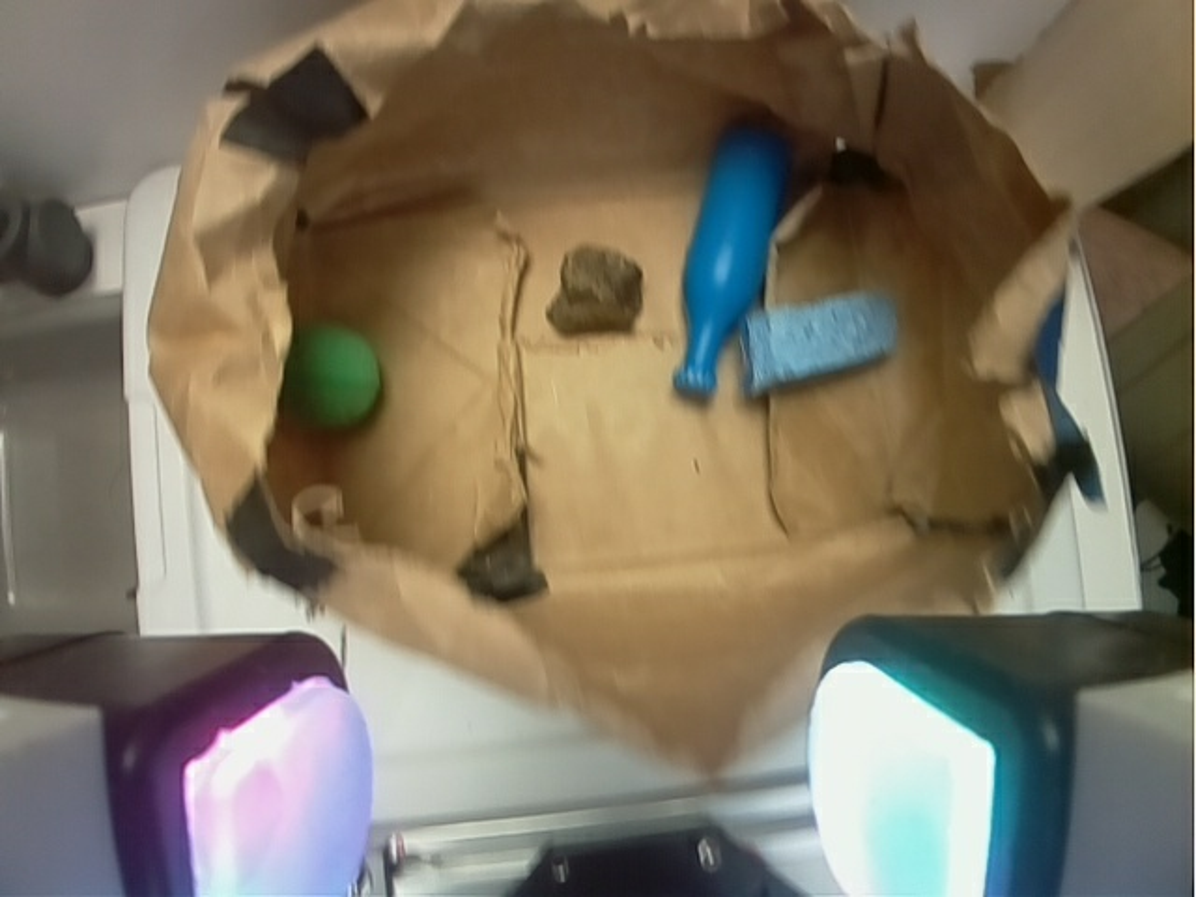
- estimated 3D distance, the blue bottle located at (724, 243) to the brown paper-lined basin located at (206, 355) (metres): 0.19
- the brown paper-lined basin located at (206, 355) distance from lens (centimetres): 16
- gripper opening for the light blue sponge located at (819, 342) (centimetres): 3
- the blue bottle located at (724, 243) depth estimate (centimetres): 24
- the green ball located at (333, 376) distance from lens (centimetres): 23
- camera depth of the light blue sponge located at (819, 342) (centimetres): 24
